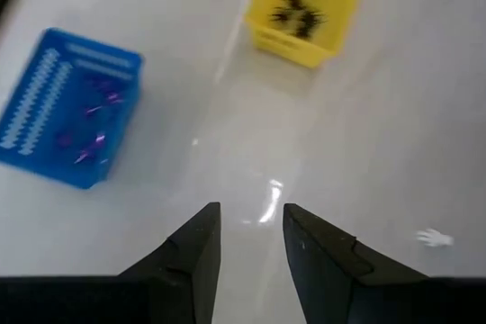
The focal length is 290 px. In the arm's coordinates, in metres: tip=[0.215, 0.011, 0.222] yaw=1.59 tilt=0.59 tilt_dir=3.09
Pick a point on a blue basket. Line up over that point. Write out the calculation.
Blue basket: pixel (57, 138)
Where the gripper would land: (226, 230)
Gap right in the picture ≈ -0.201 m
Gap up in the picture ≈ 0.105 m
Picture right, in the arm's axes = (cos(yaw), sin(yaw)) = (cos(1.59), sin(1.59)) = (-0.019, 1.000)
Picture up, in the arm's axes = (-sin(yaw), cos(yaw)) = (-1.000, -0.019)
Move = gap right × picture right + gap up × picture up = -0.201 × (-0.019, 1.000) + 0.105 × (-1.000, -0.019) = (-0.101, -0.203) m
New position = tip + move = (0.215, 0.011) + (-0.101, -0.203) = (0.114, -0.192) m
Length of the move = √((-0.101)² + (-0.203)²) = 0.227 m
Lined up before the move (within 0.02 m)? 0.227 ≥ 0.02, so no
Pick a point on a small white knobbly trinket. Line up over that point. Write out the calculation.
Small white knobbly trinket: pixel (435, 239)
Where the gripper would land: (226, 230)
Gap right in the picture ≈ 0.245 m
Gap up in the picture ≈ -0.011 m
Picture right, in the arm's axes = (cos(yaw), sin(yaw)) = (cos(1.59), sin(1.59)) = (-0.019, 1.000)
Picture up, in the arm's axes = (-sin(yaw), cos(yaw)) = (-1.000, -0.019)
Move = gap right × picture right + gap up × picture up = 0.245 × (-0.019, 1.000) + (-0.011) × (-1.000, -0.019) = (0.006, 0.245) m
New position = tip + move = (0.215, 0.011) + (0.006, 0.245) = (0.221, 0.256) m
Length of the move = √(0.006² + 0.245²) = 0.245 m
Lined up before the move (within 0.02 m)? 0.245 ≥ 0.02, so no
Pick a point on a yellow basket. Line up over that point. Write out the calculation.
Yellow basket: pixel (309, 52)
Where the gripper would land: (226, 230)
Gap right in the picture ≈ 0.094 m
Gap up in the picture ≈ 0.201 m
Picture right, in the arm's axes = (cos(yaw), sin(yaw)) = (cos(1.59), sin(1.59)) = (-0.019, 1.000)
Picture up, in the arm's axes = (-sin(yaw), cos(yaw)) = (-1.000, -0.019)
Move = gap right × picture right + gap up × picture up = 0.094 × (-0.019, 1.000) + 0.201 × (-1.000, -0.019) = (-0.203, 0.090) m
New position = tip + move = (0.215, 0.011) + (-0.203, 0.090) = (0.012, 0.101) m
Length of the move = √((-0.203)² + 0.090²) = 0.222 m
Lined up before the move (within 0.02 m)? 0.222 ≥ 0.02, so no
